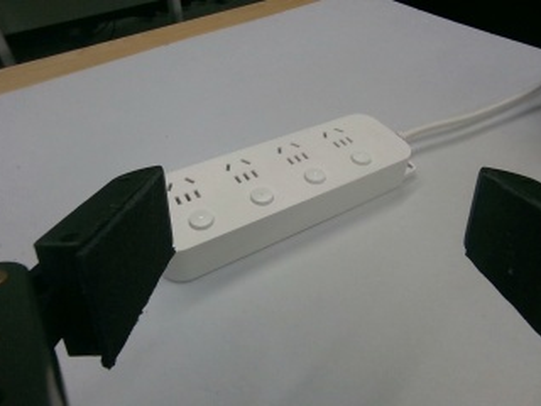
Relative to the camera, the point at (x=296, y=80) is deeper than the point at (x=198, y=288) by 7.6 inches.
In this image, the depth of the strip seen at (x=289, y=181) is roughly 9.8 inches.
The depth of the point at (x=426, y=200) is 11.1 inches.
The depth of the point at (x=200, y=224) is 8.6 inches.
The actual distance between the point at (x=320, y=263) and the strip seen at (x=289, y=181) is close to 2.3 inches.
The estimated distance from the point at (x=200, y=224) to the point at (x=200, y=207) is 0.6 inches.
The range from the camera to the point at (x=200, y=207) is 9.1 inches.
